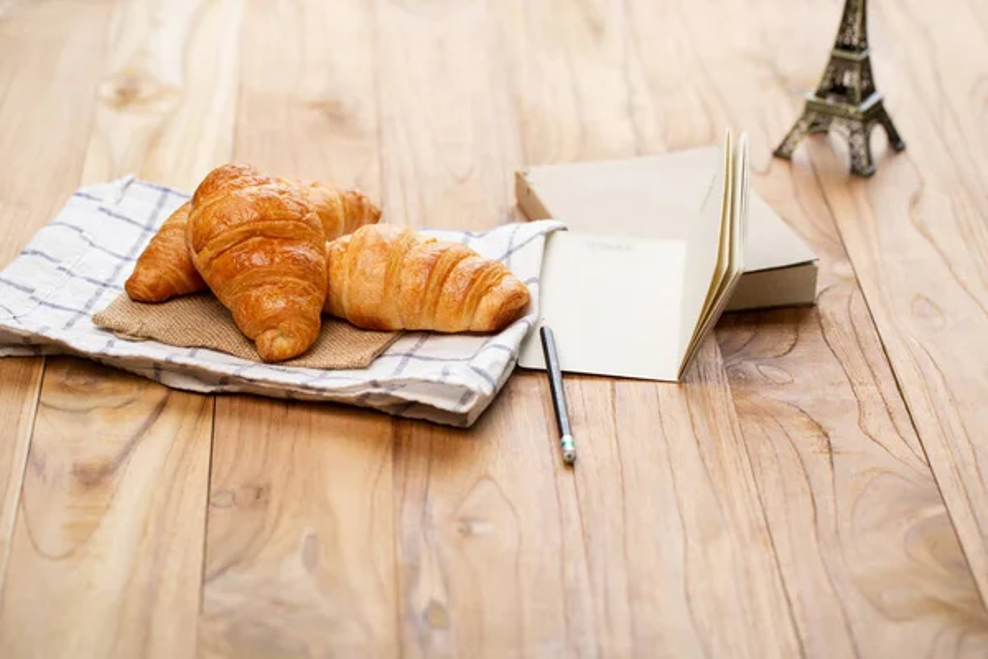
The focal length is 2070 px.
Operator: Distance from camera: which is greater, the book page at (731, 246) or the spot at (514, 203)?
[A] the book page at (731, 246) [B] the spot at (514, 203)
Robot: B
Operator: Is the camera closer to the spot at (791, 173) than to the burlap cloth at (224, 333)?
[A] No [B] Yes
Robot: A
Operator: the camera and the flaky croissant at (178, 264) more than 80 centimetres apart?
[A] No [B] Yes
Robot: B
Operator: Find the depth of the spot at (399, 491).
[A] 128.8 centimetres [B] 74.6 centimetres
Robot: A
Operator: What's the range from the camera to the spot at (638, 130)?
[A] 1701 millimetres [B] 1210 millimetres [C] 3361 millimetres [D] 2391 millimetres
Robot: A
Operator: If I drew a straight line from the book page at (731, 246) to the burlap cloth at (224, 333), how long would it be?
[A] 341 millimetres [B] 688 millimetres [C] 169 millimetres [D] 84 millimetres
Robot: A
